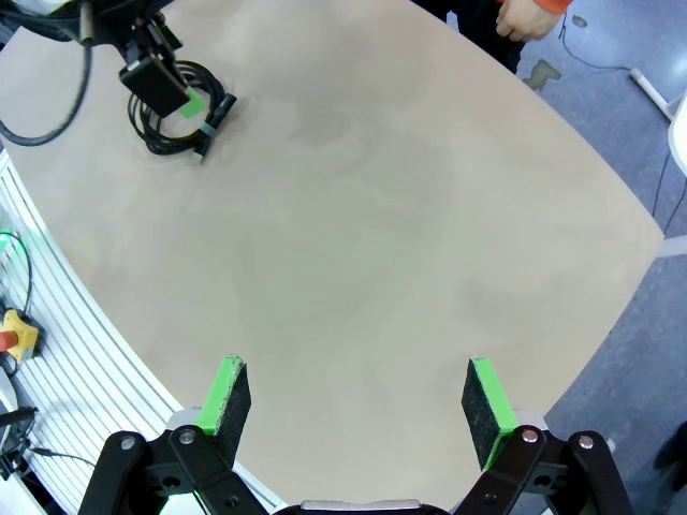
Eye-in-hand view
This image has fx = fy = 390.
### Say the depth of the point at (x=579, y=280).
I'd estimate 41.2 centimetres.

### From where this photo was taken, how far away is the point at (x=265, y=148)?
Depth: 44.6 centimetres.

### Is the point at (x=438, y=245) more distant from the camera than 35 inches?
nope

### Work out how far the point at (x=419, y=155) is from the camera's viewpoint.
Somewhere near 43.4 centimetres.

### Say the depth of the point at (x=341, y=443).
It's about 41.9 centimetres away.

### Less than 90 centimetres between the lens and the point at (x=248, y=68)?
yep

